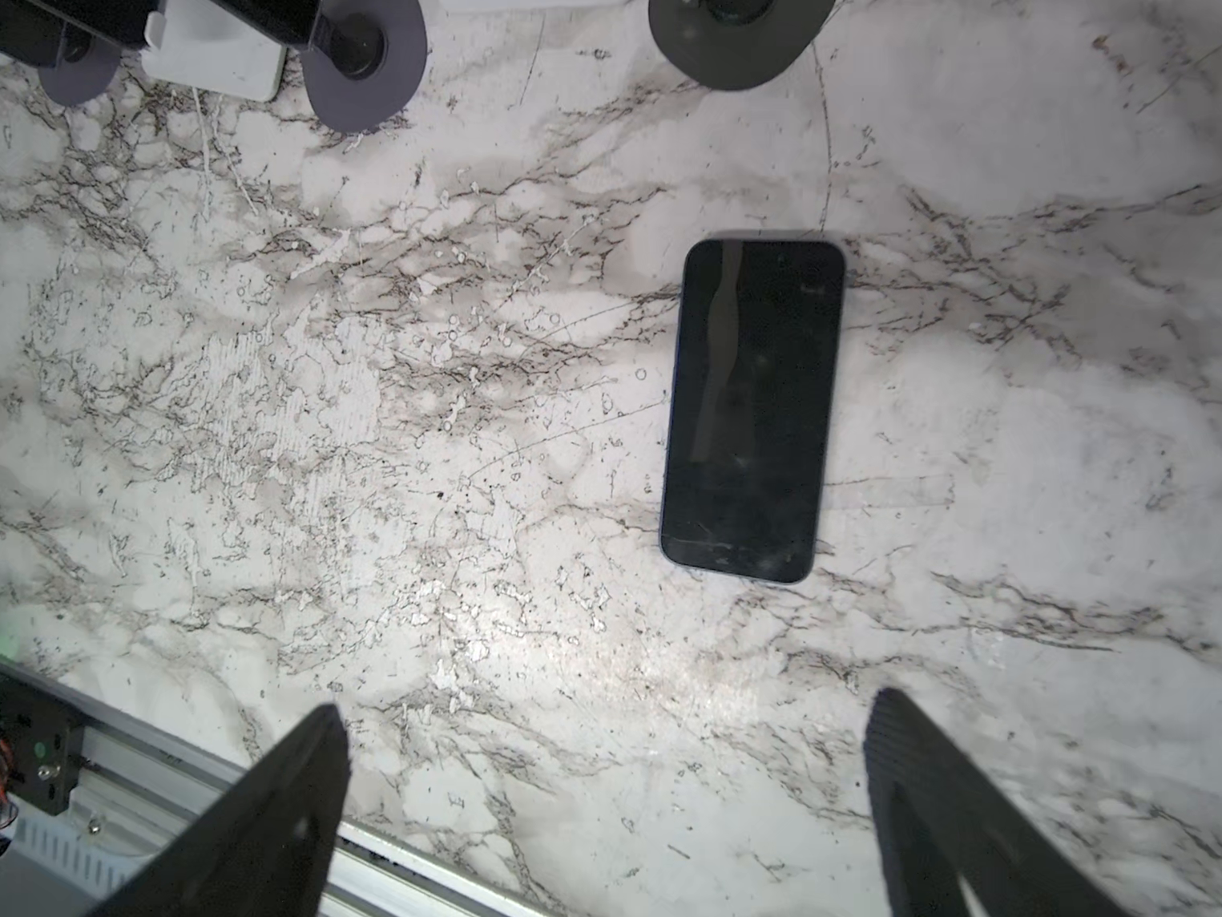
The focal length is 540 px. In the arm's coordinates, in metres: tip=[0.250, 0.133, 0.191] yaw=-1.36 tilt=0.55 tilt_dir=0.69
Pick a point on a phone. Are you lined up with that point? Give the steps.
Phone: pixel (752, 407)
Spot straight below the gripper: (668, 547)
Gap right in the image ≈ 0.039 m
Gap up in the image ≈ 0.062 m
Image right, in the arm's axes = (cos(yaw), sin(yaw)) = (cos(-1.36), sin(-1.36)) = (0.209, -0.978)
Image up, in the arm's axes = (-sin(yaw), cos(yaw)) = (0.978, 0.209)
Move = gap right × image right + gap up × image up = 0.039 × (0.209, -0.978) + 0.062 × (0.978, 0.209) = (0.069, -0.025) m
Target = tip + move = (0.250, 0.133) + (0.069, -0.025) = (0.319, 0.108) m
Distance to move = √(0.069² + (-0.025)²) = 0.073 m
Lined up (within 0.02 m)? 0.073 ≥ 0.02, so no
